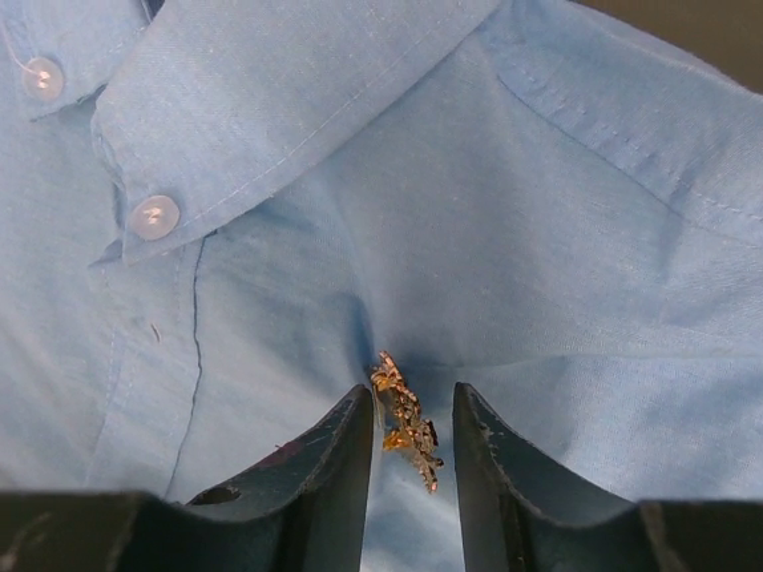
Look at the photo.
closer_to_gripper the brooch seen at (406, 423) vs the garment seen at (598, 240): The brooch.
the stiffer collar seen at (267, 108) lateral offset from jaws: Left: 3 cm.
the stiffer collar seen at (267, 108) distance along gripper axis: 3 cm.
